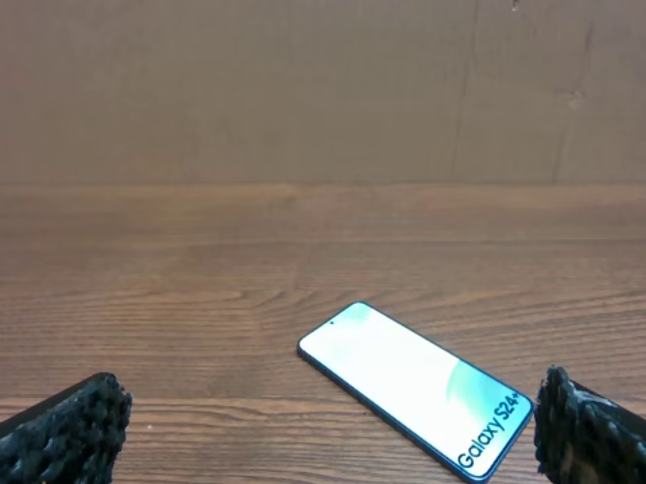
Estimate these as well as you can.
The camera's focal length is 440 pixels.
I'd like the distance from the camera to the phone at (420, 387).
295 millimeters.
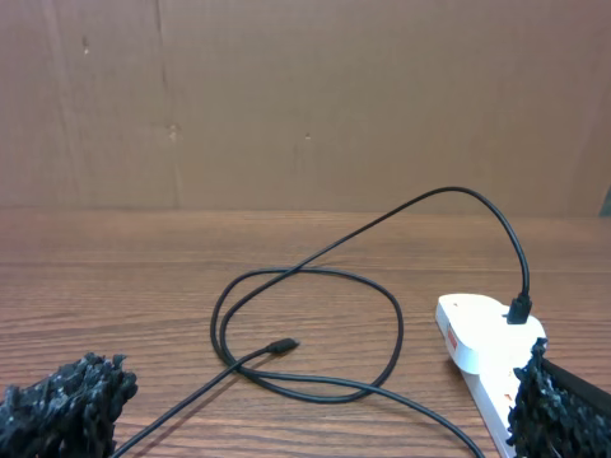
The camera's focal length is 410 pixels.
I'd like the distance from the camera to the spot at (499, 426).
273 millimeters.
